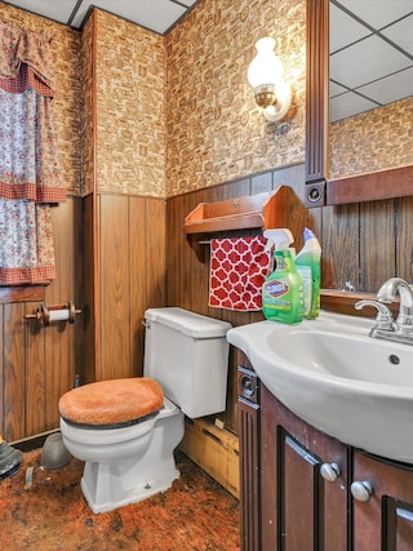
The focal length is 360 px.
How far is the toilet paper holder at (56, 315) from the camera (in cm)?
199.9
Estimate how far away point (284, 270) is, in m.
1.110
